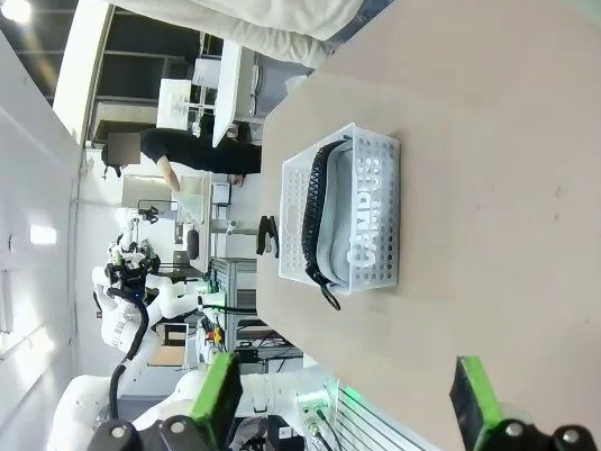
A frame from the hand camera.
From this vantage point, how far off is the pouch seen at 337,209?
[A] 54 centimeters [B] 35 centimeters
A
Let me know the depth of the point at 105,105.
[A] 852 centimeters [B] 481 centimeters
B
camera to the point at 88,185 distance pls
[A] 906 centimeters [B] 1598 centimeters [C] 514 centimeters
C
